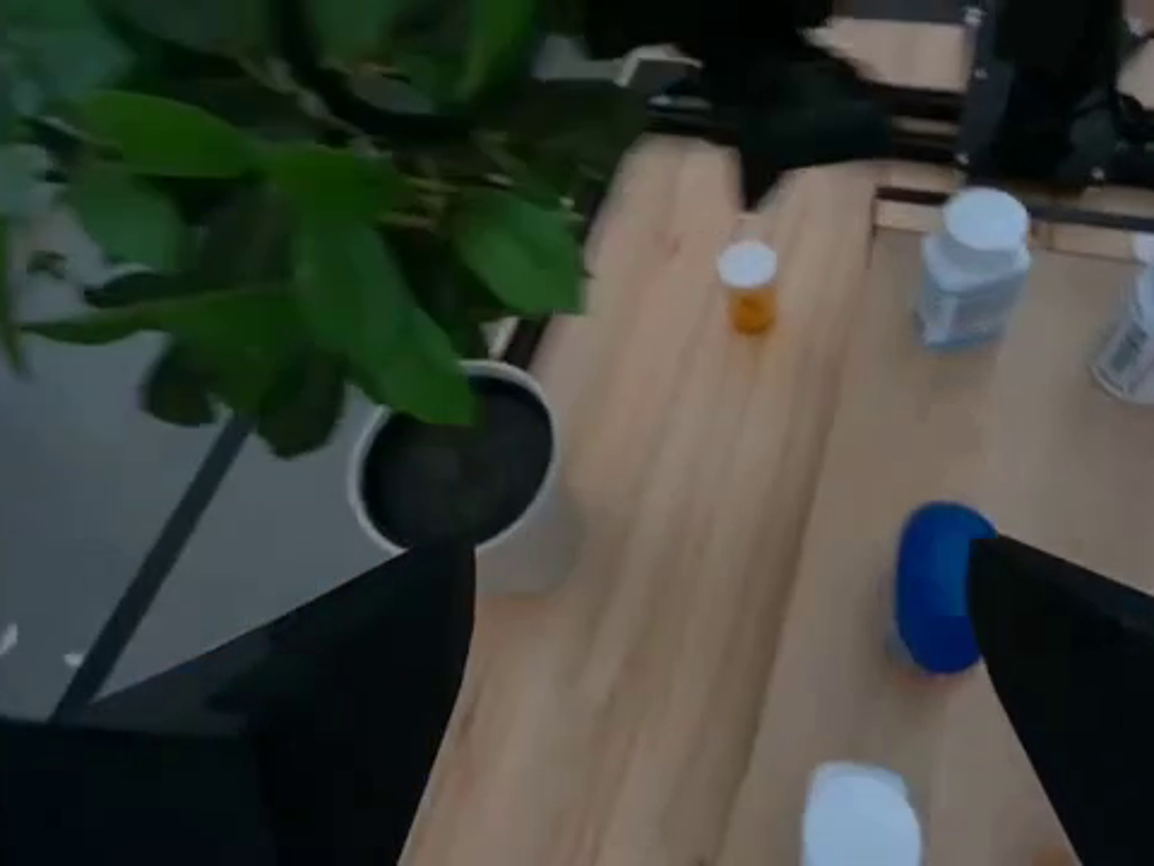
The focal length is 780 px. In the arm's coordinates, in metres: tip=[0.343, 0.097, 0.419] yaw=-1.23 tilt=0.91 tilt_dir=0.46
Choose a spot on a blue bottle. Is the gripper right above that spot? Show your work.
Blue bottle: pixel (936, 636)
Where the gripper would land: (786, 807)
Gap right in the picture ≈ 0.061 m
Gap up in the picture ≈ 0.049 m
Picture right, in the arm's axes = (cos(yaw), sin(yaw)) = (cos(-1.23), sin(-1.23)) = (0.334, -0.942)
Picture up, in the arm's axes = (-sin(yaw), cos(yaw)) = (0.942, 0.334)
Move = gap right × picture right + gap up × picture up = 0.061 × (0.334, -0.942) + 0.049 × (0.942, 0.334) = (0.067, -0.041) m
Target = tip + move = (0.343, 0.097) + (0.067, -0.041) = (0.410, 0.056) m
Distance to move = √(0.067² + (-0.041)²) = 0.079 m
Lined up (within 0.02 m)? 0.079 ≥ 0.02, so no
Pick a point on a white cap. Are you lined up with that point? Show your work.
White cap: pixel (984, 232)
Where the gripper would land: (786, 807)
Gap right in the picture ≈ 0.114 m
Gap up in the picture ≈ 0.239 m
Picture right, in the arm's axes = (cos(yaw), sin(yaw)) = (cos(-1.23), sin(-1.23)) = (0.334, -0.942)
Picture up, in the arm's axes = (-sin(yaw), cos(yaw)) = (0.942, 0.334)
Move = gap right × picture right + gap up × picture up = 0.114 × (0.334, -0.942) + 0.239 × (0.942, 0.334) = (0.263, -0.028) m
Target = tip + move = (0.343, 0.097) + (0.263, -0.028) = (0.606, 0.069) m
Distance to move = √(0.263² + (-0.028)²) = 0.264 m
Lined up (within 0.02 m)? 0.264 ≥ 0.02, so no
